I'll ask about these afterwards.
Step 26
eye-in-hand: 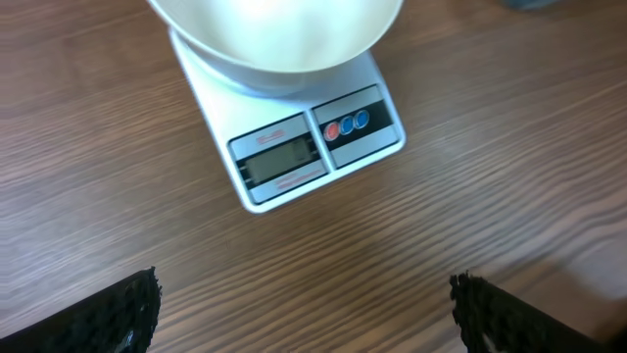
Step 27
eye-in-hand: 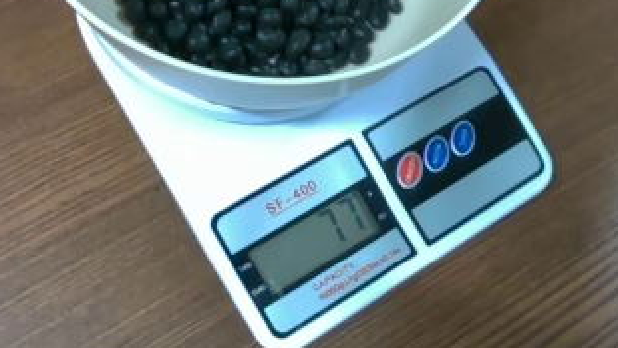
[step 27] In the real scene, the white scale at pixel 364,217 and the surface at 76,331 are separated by 123 millimeters, point to point.
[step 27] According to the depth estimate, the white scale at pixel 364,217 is 266 millimeters from the camera.
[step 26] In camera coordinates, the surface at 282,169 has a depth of 255 millimeters.
